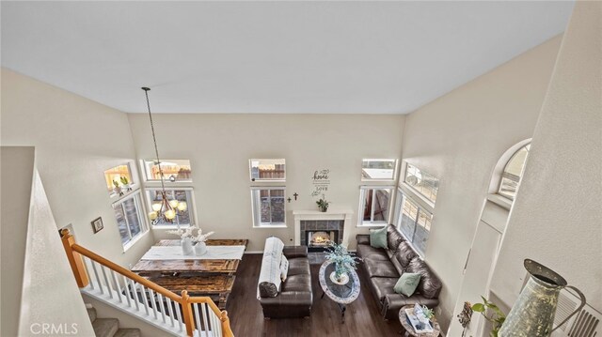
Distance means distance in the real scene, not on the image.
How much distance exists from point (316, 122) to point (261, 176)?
2157mm

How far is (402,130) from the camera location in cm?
558

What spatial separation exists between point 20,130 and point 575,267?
20.0ft

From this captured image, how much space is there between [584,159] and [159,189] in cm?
730

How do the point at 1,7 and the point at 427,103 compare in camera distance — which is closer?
the point at 1,7

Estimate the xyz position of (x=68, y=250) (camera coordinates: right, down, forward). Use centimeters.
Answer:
(-307, 108, 270)

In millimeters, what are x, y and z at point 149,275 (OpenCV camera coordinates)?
(-3460, 2442, 4656)

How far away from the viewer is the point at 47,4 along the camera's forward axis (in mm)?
1556

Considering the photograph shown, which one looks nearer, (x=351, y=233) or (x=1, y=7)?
(x=1, y=7)

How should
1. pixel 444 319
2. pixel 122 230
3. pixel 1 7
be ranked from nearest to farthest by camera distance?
pixel 1 7, pixel 444 319, pixel 122 230

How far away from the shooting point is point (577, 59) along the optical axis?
1397 millimetres

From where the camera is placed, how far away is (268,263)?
4562mm

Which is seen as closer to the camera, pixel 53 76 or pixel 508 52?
pixel 508 52

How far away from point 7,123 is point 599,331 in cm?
616

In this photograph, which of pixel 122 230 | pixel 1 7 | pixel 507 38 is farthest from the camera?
pixel 122 230

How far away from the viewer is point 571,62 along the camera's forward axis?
1.42m

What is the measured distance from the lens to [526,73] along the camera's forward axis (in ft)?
7.89

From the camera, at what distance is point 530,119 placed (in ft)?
7.79

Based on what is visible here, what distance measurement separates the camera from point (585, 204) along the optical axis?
51.6 inches

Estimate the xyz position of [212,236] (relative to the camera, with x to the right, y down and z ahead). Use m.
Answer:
(-2.68, 2.04, 6.17)

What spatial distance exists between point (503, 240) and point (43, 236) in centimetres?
375

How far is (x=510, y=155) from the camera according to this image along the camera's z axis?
2809 mm

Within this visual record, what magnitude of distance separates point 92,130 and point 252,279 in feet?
15.9
